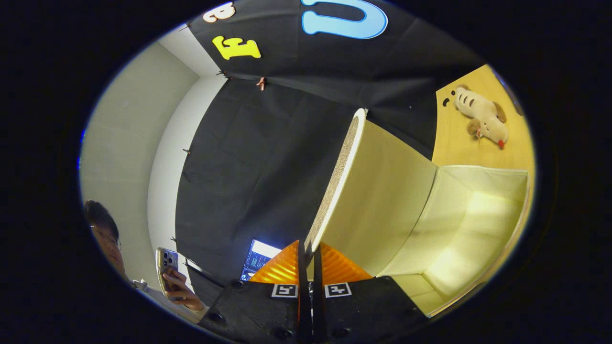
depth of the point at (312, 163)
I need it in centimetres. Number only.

94.1

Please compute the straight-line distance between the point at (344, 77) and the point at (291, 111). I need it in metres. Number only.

0.440

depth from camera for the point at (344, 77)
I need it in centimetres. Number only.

73.5

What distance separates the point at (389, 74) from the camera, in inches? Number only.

22.2

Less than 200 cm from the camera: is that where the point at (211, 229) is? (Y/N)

Y.

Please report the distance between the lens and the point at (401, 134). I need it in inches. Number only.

34.1

